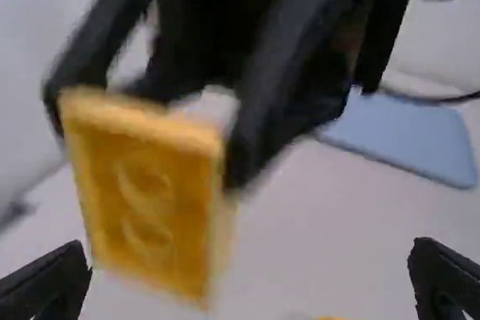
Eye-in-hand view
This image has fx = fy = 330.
To face the yellow tray block located at <149, 163> head-on, the hand should translate 2 centimeters left and 4 centimeters up.
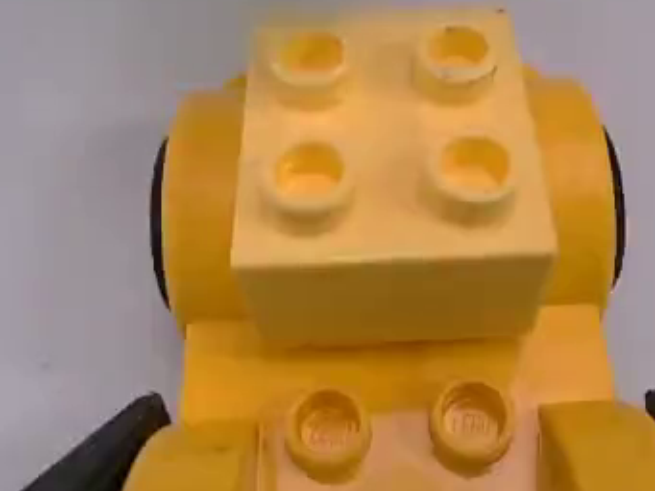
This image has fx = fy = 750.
To face the yellow block located at <394, 221> head-on, the hand should translate 0 centimeters left and 3 centimeters up.
